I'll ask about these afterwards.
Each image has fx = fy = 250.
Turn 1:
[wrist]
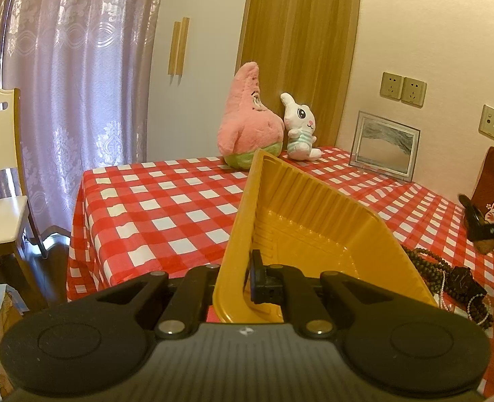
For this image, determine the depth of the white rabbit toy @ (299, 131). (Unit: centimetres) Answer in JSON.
{"answer_cm": 64.1}
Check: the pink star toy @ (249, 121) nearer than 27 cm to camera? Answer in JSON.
{"answer": false}
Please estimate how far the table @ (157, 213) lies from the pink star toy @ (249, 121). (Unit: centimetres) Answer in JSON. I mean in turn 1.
{"answer_cm": 27.7}
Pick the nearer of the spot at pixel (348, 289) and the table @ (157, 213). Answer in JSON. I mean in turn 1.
{"answer": "spot at pixel (348, 289)"}
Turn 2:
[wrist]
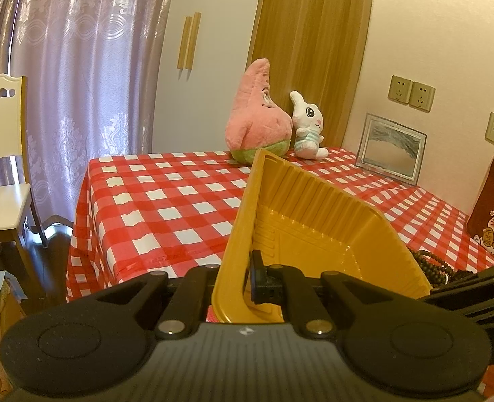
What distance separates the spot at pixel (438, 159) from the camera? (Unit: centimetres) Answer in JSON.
{"answer_cm": 63.0}
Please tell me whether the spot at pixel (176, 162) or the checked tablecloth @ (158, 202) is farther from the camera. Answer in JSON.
{"answer": "spot at pixel (176, 162)"}
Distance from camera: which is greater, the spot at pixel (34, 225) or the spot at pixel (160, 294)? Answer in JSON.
{"answer": "spot at pixel (34, 225)"}
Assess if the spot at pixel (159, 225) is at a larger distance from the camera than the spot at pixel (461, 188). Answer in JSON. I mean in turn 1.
{"answer": false}
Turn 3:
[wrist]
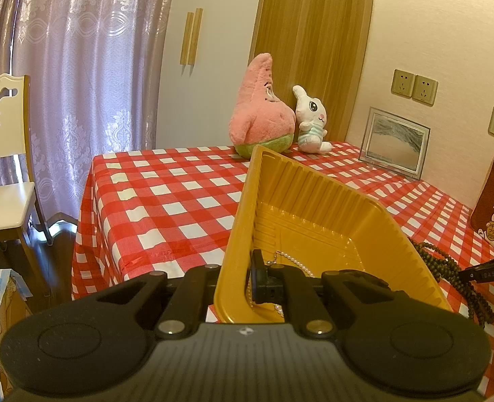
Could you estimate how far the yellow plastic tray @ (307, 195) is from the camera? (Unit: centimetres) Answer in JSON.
{"answer_cm": 33.4}
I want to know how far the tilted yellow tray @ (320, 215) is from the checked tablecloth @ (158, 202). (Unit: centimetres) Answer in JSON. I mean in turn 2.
{"answer_cm": 23.1}
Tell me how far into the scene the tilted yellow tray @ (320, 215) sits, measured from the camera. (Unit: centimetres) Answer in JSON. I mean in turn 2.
{"answer_cm": 33.5}
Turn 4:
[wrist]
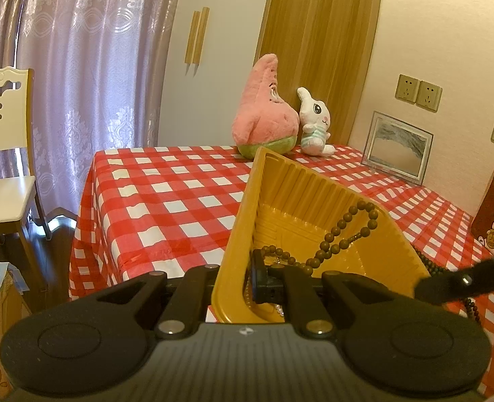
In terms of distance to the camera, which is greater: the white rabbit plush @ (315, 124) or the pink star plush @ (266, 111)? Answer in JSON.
{"answer": "white rabbit plush"}
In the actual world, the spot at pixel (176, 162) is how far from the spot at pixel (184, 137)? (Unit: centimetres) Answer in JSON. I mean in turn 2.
{"answer_cm": 45.8}
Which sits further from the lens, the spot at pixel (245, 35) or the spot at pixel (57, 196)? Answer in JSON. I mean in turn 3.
{"answer": "spot at pixel (57, 196)"}
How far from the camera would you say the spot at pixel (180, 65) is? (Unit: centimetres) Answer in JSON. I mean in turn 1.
{"answer_cm": 78.4}
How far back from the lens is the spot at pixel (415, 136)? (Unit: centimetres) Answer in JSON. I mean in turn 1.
{"answer_cm": 64.3}
